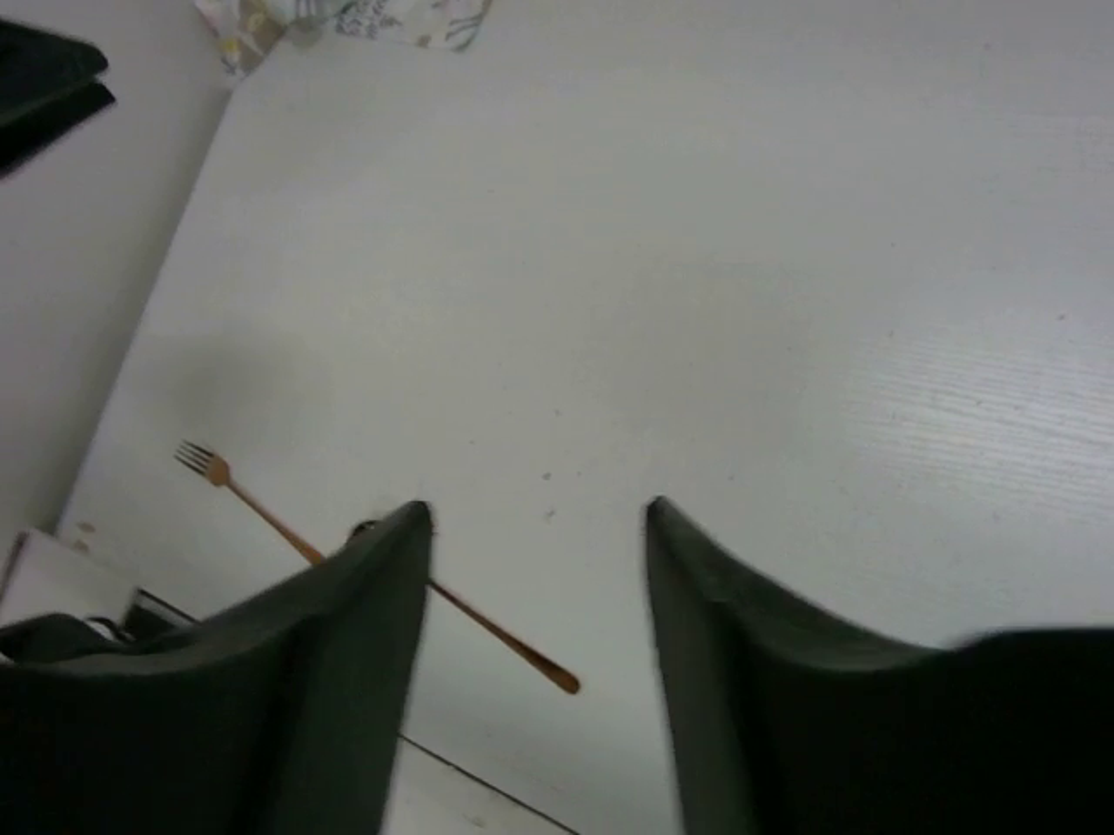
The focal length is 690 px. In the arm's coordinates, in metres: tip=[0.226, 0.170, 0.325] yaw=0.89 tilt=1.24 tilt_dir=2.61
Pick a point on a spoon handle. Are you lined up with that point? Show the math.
Spoon handle: pixel (514, 642)
Spot straight below the gripper: (764, 604)
Gap right in the image ≈ -0.165 m
Gap up in the image ≈ -0.018 m
Image right, in the arm's axes = (cos(yaw), sin(yaw)) = (cos(0.89), sin(0.89)) = (0.629, 0.777)
Image up, in the arm's axes = (-sin(yaw), cos(yaw)) = (-0.777, 0.629)
Move = gap right × image right + gap up × image up = -0.165 × (0.629, 0.777) + (-0.018) × (-0.777, 0.629) = (-0.090, -0.140) m
New position = tip + move = (0.226, 0.170) + (-0.090, -0.140) = (0.136, 0.030) m
Distance to move = √((-0.090)² + (-0.140)²) = 0.166 m
Lined up (within 0.02 m)? 0.166 ≥ 0.02, so no
